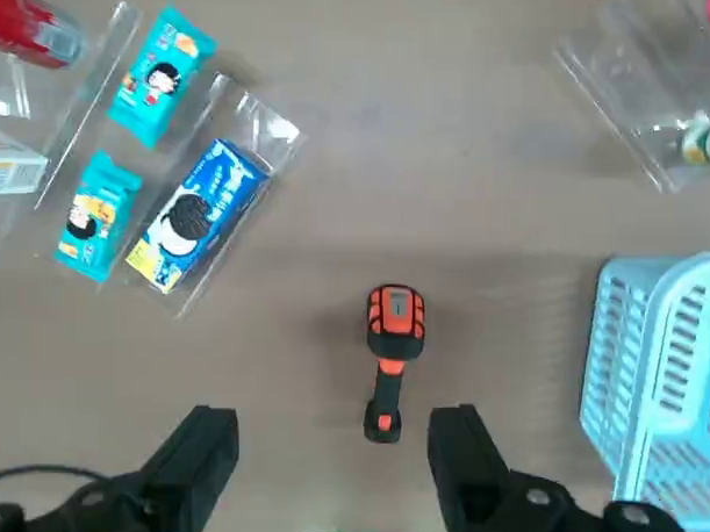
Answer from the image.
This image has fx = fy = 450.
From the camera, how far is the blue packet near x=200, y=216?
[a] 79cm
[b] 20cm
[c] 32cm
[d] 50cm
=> d
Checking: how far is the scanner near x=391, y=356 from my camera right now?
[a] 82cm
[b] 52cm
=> b
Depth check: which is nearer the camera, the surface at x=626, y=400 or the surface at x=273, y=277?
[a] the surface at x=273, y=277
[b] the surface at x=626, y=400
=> b
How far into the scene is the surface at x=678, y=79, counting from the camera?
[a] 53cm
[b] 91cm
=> a
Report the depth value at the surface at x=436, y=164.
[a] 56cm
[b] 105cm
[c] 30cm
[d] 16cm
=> a
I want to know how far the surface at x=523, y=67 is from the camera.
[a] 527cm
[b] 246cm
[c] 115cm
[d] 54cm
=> d
